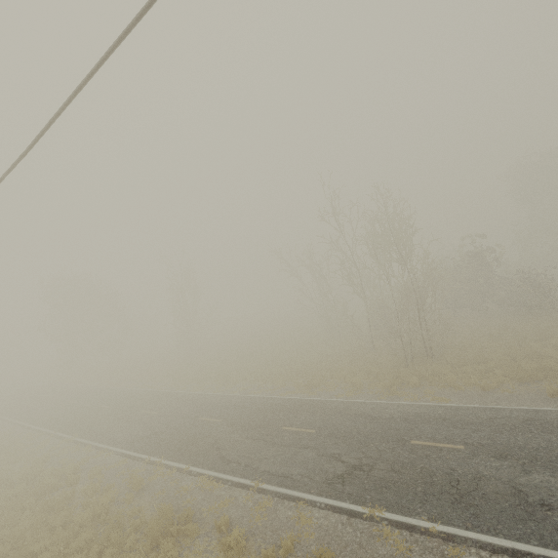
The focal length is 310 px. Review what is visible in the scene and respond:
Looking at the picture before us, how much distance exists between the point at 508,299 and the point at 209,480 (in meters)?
29.8

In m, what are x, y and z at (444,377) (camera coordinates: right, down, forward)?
(9.31, 5.56, 17.69)

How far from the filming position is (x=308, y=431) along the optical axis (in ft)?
46.5

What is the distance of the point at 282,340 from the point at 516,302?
23.0 metres

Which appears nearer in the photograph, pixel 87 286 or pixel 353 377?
pixel 353 377

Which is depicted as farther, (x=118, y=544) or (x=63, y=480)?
(x=63, y=480)

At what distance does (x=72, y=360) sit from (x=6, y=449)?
2526 centimetres

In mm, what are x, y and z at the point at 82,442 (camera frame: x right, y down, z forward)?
(-11755, 9773, 18425)

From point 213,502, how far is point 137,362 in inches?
1324

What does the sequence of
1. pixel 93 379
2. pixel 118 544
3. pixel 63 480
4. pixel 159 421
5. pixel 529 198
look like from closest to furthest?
pixel 118 544
pixel 63 480
pixel 159 421
pixel 93 379
pixel 529 198

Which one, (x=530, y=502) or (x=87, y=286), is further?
(x=87, y=286)

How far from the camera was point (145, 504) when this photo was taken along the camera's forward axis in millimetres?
11686

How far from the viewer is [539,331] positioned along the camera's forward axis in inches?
865

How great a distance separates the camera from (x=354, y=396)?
17.7 meters

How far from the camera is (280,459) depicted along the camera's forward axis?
12.5 metres

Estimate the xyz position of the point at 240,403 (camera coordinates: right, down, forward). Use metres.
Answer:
(-2.44, 7.80, 19.43)

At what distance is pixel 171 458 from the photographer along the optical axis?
1438 centimetres

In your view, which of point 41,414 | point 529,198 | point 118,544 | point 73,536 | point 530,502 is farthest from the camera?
point 529,198

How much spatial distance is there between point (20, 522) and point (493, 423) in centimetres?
1874
